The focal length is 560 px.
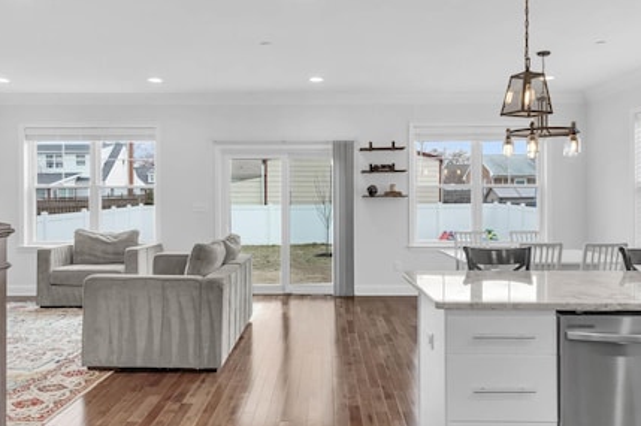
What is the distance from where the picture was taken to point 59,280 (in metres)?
6.46

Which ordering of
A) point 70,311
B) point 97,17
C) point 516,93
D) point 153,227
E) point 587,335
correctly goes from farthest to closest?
point 153,227 → point 70,311 → point 97,17 → point 516,93 → point 587,335

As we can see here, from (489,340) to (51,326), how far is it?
4.82 metres

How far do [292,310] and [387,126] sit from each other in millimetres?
2731

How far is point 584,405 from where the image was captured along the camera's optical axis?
222 cm

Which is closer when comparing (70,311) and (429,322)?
(429,322)

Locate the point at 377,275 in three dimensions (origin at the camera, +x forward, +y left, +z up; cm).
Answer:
(744, -76, -84)

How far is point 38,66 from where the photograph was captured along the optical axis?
5.87 metres

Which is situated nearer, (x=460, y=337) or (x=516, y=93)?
(x=460, y=337)

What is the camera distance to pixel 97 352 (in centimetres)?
420

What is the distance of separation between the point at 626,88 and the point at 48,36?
6068 mm

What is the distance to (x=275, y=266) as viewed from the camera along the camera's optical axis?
7.67 m

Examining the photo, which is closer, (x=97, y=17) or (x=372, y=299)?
(x=97, y=17)

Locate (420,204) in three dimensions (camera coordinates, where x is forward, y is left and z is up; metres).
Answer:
(7.50, -1.35, 0.12)

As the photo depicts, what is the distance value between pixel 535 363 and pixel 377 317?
3.95 m

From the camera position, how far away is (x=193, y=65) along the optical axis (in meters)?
5.82

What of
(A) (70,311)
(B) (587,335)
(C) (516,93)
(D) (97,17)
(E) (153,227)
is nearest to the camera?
(B) (587,335)

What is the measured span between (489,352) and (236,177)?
578 cm

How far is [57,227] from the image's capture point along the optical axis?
7.63 meters

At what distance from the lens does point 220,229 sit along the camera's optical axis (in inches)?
296

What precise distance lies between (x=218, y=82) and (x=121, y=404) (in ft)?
13.8

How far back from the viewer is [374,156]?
7.39 m

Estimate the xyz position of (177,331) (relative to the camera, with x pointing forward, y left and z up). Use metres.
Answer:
(4.16, 1.07, -0.88)
